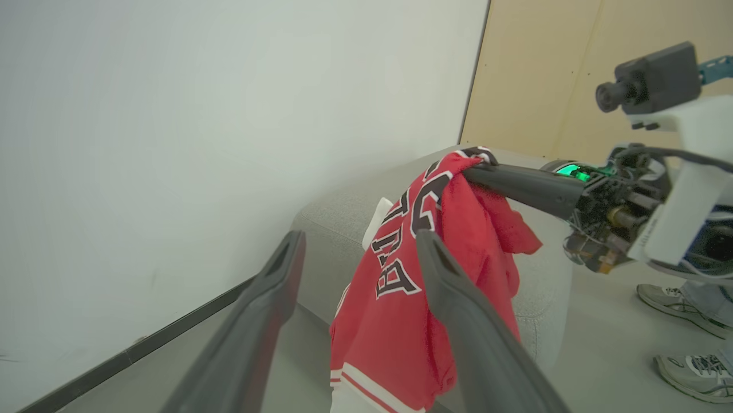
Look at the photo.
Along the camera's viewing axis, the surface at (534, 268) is 452 millimeters out.
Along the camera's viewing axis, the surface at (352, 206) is 596 millimeters out.
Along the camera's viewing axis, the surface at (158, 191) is 558 millimeters out.
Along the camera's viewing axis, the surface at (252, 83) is 645 millimeters out.
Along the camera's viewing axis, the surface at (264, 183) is 765 millimeters out.
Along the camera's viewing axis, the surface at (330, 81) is 836 millimeters out.
